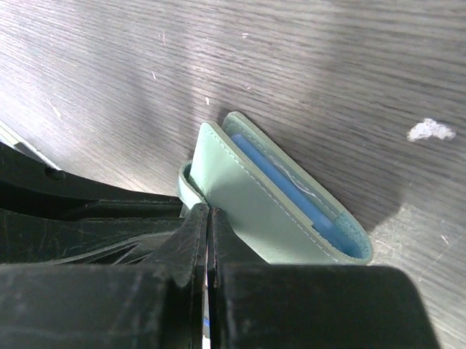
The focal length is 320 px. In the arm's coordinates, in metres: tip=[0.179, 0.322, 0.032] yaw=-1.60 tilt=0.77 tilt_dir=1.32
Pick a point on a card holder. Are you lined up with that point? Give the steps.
Card holder: pixel (241, 176)
Where the gripper would land if it went straight down: (233, 191)
Offset right in the image ~ 0.016 m
Offset up in the image ~ 0.030 m
Image right, in the arm's axes = (cos(yaw), sin(yaw)) = (cos(-1.60), sin(-1.60)) = (-0.029, -1.000)
Image up, in the arm's axes = (-sin(yaw), cos(yaw)) = (1.000, -0.029)
Move = offset right * image right + offset up * image up = 0.016 * (-0.029, -1.000) + 0.030 * (1.000, -0.029) = (0.030, -0.017) m
Target = tip + move = (0.179, 0.322) + (0.030, -0.017) = (0.209, 0.305) m
Distance to move = sqrt(0.030**2 + (-0.017)**2) = 0.034 m
Lined up (within 0.02 m)? 0.034 >= 0.02, so no
